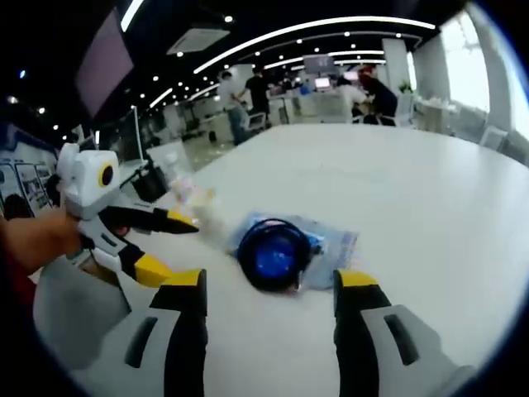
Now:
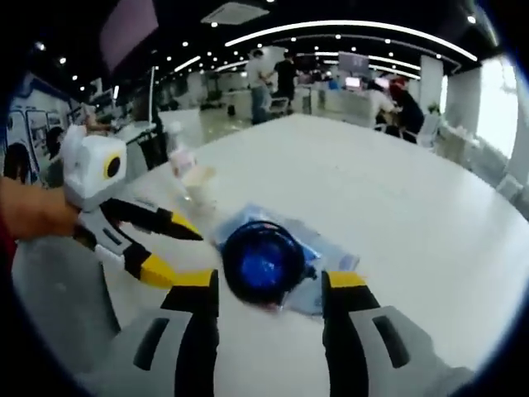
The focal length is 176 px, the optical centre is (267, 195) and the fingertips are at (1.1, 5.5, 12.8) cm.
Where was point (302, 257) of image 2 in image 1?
[308, 243]
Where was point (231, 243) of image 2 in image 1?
[243, 247]
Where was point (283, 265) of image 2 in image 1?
[293, 253]
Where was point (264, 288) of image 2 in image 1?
[280, 276]
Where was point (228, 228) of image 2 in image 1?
[238, 237]
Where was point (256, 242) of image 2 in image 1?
[265, 240]
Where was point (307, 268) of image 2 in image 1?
[314, 248]
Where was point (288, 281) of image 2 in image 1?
[300, 263]
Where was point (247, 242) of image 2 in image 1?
[257, 242]
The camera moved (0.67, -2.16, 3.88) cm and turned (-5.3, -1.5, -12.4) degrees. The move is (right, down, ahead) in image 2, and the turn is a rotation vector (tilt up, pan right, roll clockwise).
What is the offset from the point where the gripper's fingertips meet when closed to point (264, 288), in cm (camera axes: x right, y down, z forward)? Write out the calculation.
Match in image 1: (280, 276)
Lens distortion: too large to triangulate
Depth ≈ 19.2 cm
Right of the camera ≈ -0.3 cm
Down from the camera ≈ 11.2 cm
Offset = (right, down, depth) − fingertips = (-0.3, 11.2, 19.2) − (1.1, 5.5, 12.8) = (-1.4, 5.7, 6.4) cm
Would the fingertips close on that exact spot? no
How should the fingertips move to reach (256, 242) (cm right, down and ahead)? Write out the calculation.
Match in image 1: (265, 240)
Lens distortion: small
Without the rotation = (265, 240) rotated by (5.3, 1.5, 12.4) degrees = (262, 222)
Parallax in y = 222 − 242 = -20 px
Pixels from centre = 222 − 195 = 27 px
Depth = (focal length × move down − pixels from centre × move ahead) / parallax = (176 × (-2.16) − 27 × 3.88) / (-20) = (-380.16 − 104.76) / (-20) = -484.92 / (-20) = 24.2 cm
Right of the camera ≈ -1.6 cm
Down from the camera ≈ 6.7 cm
Offset = (right, down, depth) − fingertips = (-1.6, 6.7, 24.2) − (1.1, 5.5, 12.8) = (-2.7, 1.2, 11.4) cm
Would the fingertips close on that exact spot? no
